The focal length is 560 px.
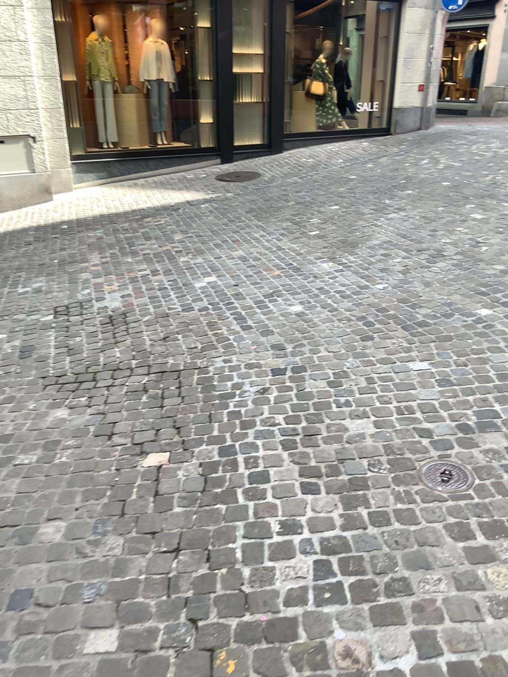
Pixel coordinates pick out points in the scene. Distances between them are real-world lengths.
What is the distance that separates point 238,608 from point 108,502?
2.48 feet

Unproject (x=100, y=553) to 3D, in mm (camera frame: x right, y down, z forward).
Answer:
(-537, 781, 1983)

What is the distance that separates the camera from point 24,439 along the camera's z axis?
2.75 metres

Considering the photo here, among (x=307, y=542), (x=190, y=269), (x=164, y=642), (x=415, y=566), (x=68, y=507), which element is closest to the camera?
(x=164, y=642)

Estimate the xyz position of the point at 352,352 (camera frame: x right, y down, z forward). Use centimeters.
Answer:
(58, 12, 330)

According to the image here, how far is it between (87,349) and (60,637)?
2247mm

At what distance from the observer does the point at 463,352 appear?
316 centimetres

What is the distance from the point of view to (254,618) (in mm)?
1682

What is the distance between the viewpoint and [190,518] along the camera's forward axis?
212 centimetres

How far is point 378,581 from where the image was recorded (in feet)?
5.80

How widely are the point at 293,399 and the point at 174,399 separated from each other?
0.64 metres

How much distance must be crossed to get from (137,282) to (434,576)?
3.62 meters

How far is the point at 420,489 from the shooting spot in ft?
7.05

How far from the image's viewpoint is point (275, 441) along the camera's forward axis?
8.36 ft

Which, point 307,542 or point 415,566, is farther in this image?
point 307,542

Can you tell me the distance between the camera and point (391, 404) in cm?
273

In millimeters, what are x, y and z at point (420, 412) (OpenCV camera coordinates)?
(789, 383, 2646)

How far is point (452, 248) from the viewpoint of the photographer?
15.9ft

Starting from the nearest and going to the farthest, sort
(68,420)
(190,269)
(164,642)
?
(164,642), (68,420), (190,269)

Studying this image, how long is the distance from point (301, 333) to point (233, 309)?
683 mm

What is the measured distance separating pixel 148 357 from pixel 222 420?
37.4 inches

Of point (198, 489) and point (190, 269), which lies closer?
point (198, 489)

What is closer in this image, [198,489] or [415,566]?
[415,566]
